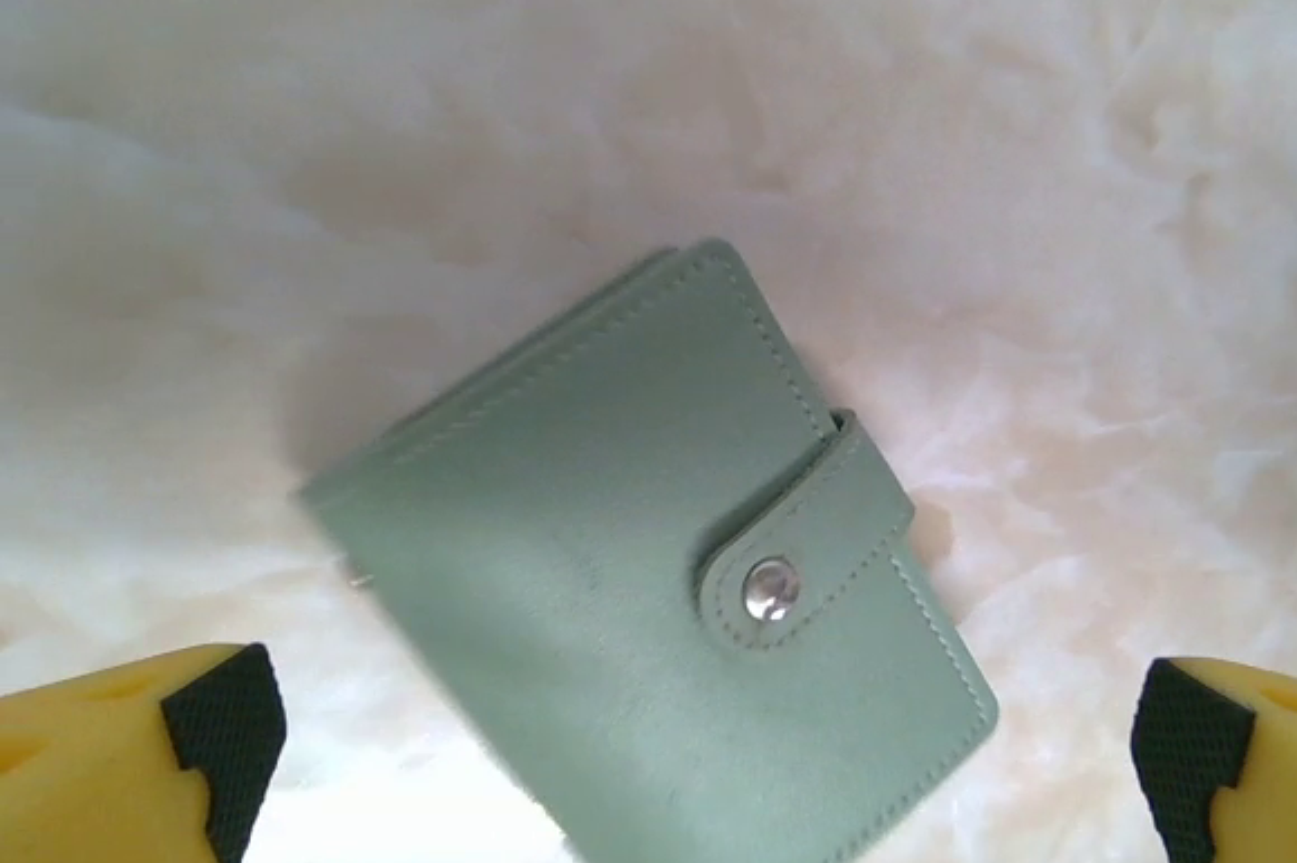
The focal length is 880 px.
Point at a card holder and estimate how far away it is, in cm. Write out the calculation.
Pixel: (633, 539)
Edge pixels: (489, 741), (877, 453)
Span in the image = sqrt((877 - 489)^2 + (741 - 453)^2) = 483 px
Physical span: about 8.1 cm
Depth = focal length * physical span / span in the image = 880 * 8.1 / 483 = 14.8 cm
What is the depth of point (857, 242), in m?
0.167
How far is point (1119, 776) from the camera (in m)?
0.197
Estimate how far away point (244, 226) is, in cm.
13.5
